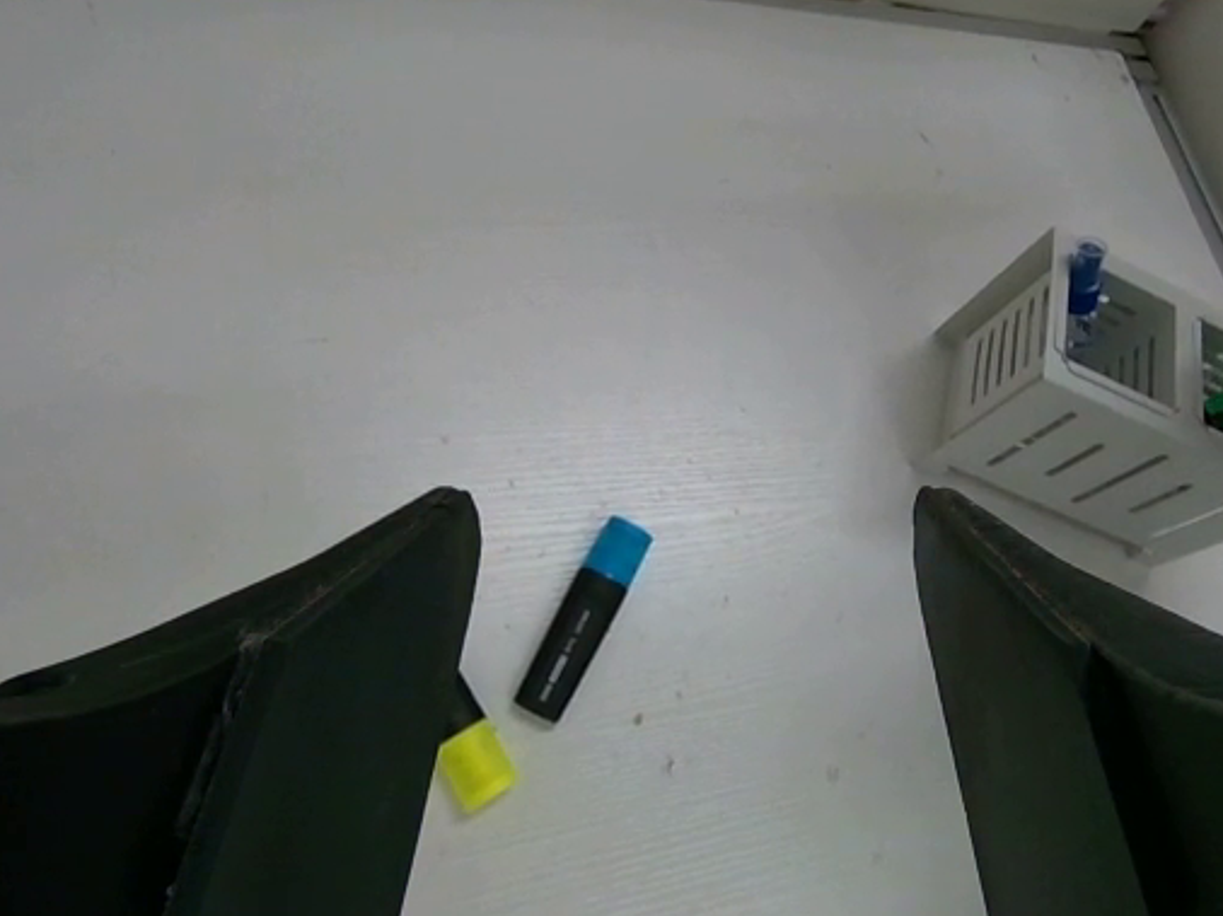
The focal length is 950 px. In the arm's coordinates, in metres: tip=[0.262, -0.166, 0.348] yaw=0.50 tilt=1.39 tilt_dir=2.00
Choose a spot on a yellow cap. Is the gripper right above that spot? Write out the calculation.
Yellow cap: at (477, 769)
Going straight down, the gripper lands at: (452, 762)
Offset right in the picture ≈ 0.009 m
Offset up in the picture ≈ -0.004 m
Picture right, in the arm's axes = (cos(yaw), sin(yaw)) = (cos(0.50), sin(0.50)) = (0.878, 0.479)
Picture up, in the arm's axes = (-sin(yaw), cos(yaw)) = (-0.479, 0.878)
Move = offset right · picture right + offset up · picture up = 0.009 · (0.878, 0.479) + (-0.004) · (-0.479, 0.878) = (0.010, 0.001) m
Goal = tip + move = (0.262, -0.166) + (0.010, 0.001) = (0.272, -0.165) m
Distance to move = √(0.010² + 0.001²) = 0.010 m
Lined up (within 0.02 m)? 0.010 < 0.02, so yes
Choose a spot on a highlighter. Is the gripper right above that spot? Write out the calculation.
Highlighter: at (595, 593)
Going straight down, the gripper lands at: (452, 762)
Offset right in the picture ≈ 0.058 m
Offset up in the picture ≈ 0.080 m
Picture right, in the arm's axes = (cos(yaw), sin(yaw)) = (cos(0.50), sin(0.50)) = (0.878, 0.479)
Picture up, in the arm's axes = (-sin(yaw), cos(yaw)) = (-0.479, 0.878)
Move = offset right · picture right + offset up · picture up = 0.058 · (0.878, 0.479) + 0.080 · (-0.479, 0.878) = (0.013, 0.098) m
Goal = tip + move = (0.262, -0.166) + (0.013, 0.098) = (0.275, -0.068) m
Distance to move = √(0.013² + 0.098²) = 0.099 m
Lined up (within 0.02 m)? 0.099 ≥ 0.02, so no
